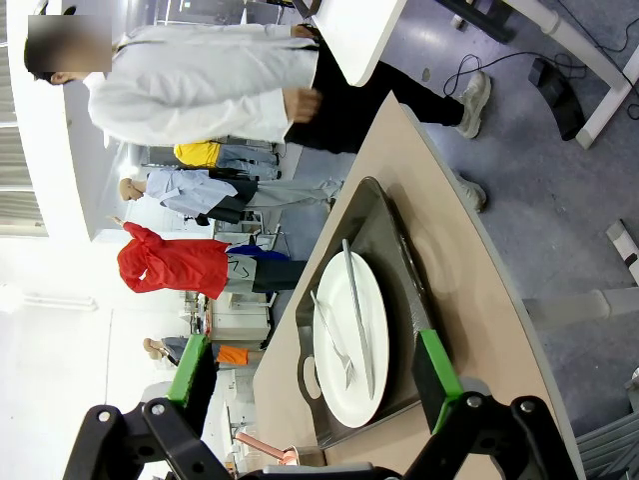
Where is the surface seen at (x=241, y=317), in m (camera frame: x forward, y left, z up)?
(4.611, 1.042, -0.934)

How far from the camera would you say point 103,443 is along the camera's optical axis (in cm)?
6.7

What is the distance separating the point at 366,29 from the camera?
0.58 m

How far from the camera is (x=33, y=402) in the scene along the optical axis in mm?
3603

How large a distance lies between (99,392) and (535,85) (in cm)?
580.9

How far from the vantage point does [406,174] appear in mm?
433

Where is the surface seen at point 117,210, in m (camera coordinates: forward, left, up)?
(4.781, 3.023, 0.532)

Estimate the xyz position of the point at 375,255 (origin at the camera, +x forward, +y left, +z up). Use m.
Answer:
(0.480, -0.074, -0.012)

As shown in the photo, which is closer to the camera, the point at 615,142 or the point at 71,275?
the point at 615,142

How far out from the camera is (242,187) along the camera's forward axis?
8.328 feet

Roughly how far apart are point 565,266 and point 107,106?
1.43 metres

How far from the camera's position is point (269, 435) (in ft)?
3.42

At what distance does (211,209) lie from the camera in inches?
100.71

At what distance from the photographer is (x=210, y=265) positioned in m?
2.61

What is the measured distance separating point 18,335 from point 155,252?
3.88 metres

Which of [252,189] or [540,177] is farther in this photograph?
[252,189]

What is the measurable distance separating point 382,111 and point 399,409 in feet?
1.31

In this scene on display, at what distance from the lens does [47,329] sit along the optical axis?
4.34 m

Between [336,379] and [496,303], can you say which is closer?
[496,303]

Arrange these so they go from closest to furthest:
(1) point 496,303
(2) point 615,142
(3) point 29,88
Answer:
(1) point 496,303 < (2) point 615,142 < (3) point 29,88

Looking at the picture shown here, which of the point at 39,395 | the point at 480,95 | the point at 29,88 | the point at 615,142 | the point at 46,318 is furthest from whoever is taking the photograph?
the point at 46,318

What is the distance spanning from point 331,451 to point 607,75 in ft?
3.78

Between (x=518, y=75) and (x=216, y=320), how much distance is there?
4.21 metres
